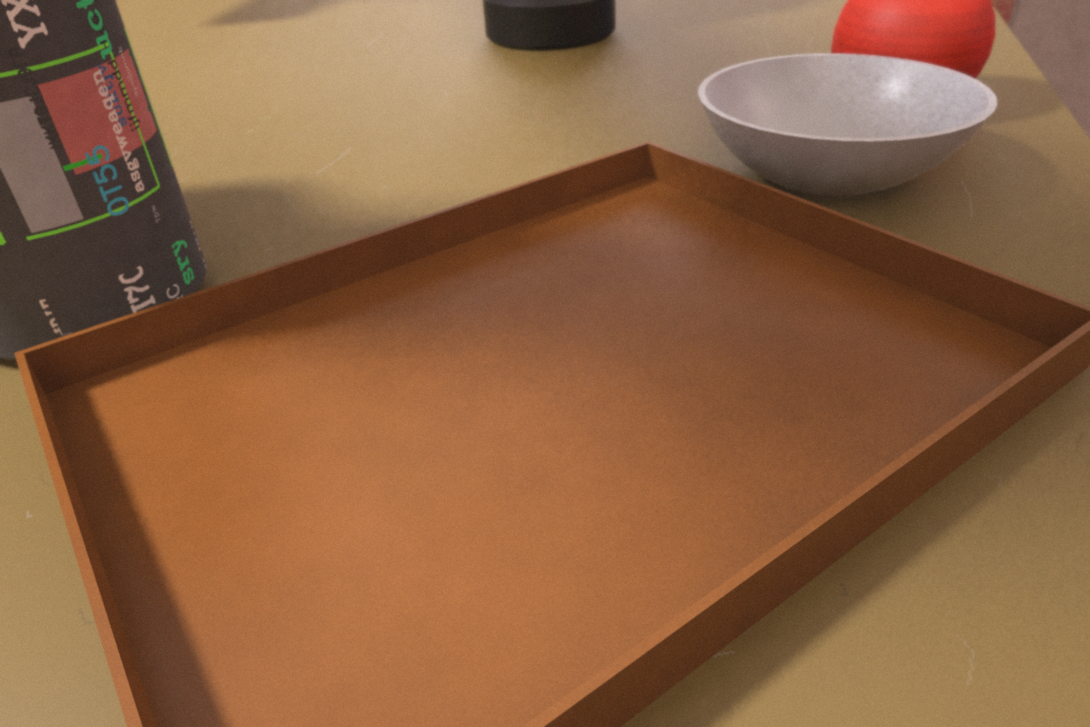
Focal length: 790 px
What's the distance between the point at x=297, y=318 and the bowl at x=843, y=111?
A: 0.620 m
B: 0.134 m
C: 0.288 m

C

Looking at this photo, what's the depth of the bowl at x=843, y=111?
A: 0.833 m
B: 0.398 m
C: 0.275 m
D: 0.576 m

B

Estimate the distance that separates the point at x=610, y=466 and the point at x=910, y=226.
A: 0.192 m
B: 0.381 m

A

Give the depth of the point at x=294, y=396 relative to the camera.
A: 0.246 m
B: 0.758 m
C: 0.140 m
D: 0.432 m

A

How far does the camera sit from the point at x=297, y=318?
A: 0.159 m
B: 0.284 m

B

